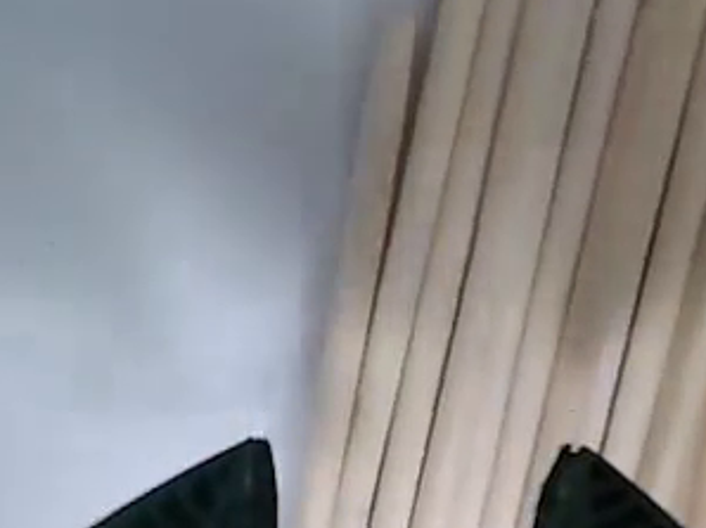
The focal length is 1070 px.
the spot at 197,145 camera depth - 5 inches
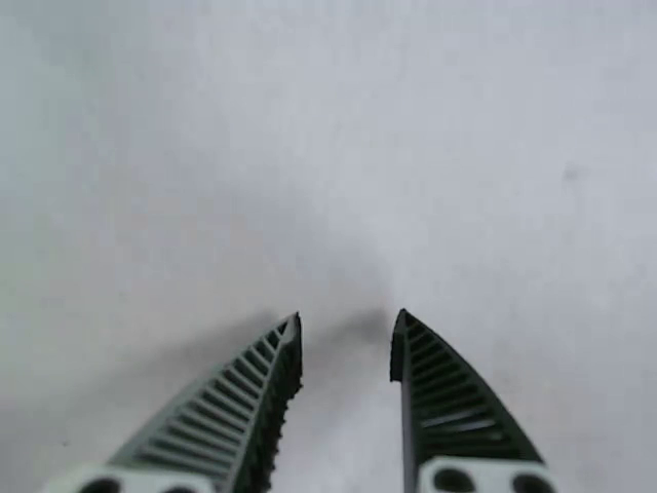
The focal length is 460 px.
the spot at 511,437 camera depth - 3 inches
